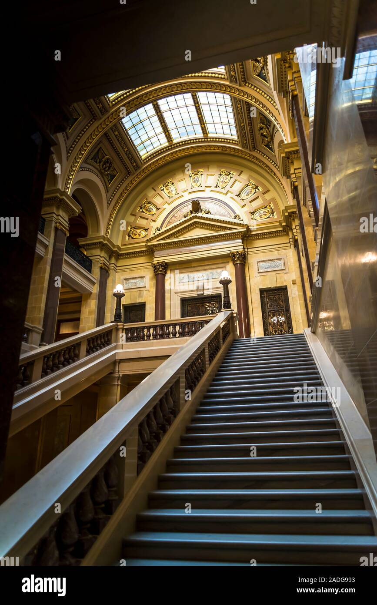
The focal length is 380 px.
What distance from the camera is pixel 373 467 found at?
10.1ft

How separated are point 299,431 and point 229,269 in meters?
12.4

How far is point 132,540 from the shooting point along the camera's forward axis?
2.77 m

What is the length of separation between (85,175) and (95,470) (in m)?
14.5

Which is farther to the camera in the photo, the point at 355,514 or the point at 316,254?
the point at 316,254

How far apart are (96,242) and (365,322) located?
49.0 ft

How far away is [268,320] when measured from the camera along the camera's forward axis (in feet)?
50.6

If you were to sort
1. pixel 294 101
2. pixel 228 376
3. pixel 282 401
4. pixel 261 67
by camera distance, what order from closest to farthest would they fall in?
pixel 282 401, pixel 228 376, pixel 294 101, pixel 261 67

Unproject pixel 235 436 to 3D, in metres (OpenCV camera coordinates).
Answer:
(0.54, 1.53, 4.41)

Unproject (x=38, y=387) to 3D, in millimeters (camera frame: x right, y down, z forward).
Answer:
(-2881, 1624, 7379)

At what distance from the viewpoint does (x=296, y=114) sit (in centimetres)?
872

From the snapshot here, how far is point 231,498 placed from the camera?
325 centimetres

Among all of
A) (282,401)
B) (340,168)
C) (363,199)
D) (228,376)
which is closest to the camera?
(363,199)

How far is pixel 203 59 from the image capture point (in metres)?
3.29

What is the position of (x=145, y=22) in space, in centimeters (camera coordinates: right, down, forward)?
(-33, -215, 296)

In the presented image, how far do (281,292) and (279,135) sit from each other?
6.09 m

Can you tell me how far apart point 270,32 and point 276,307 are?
1295cm

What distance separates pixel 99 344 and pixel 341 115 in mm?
8386

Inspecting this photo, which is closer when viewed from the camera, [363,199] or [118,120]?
[363,199]

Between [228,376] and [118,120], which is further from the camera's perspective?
[118,120]

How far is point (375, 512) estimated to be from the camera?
2.72 metres

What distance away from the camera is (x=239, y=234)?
53.5ft

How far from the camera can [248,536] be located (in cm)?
279
